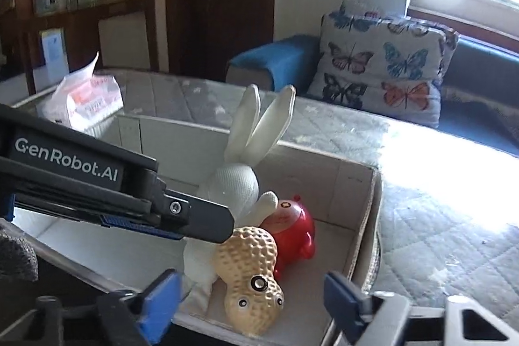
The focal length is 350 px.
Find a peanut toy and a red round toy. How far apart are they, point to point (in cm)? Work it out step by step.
Peanut toy: pixel (252, 281), depth: about 19.9 cm
Red round toy: pixel (295, 229), depth: about 24.0 cm
Gap in the image plane: about 3.9 cm
Depth gap = 24.0 - 19.9 = 4.1 cm
Straight-line distance = sqrt(gap in the image plane^2 + depth gap^2) = sqrt(3.9^2 + 4.1^2) = 5.7 cm
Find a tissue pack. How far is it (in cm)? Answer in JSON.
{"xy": [89, 99], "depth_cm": 47.2}
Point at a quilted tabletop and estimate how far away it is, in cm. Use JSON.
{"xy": [463, 243], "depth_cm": 29.2}
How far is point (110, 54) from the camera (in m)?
2.566
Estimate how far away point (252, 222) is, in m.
0.247
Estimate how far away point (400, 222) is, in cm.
32.0
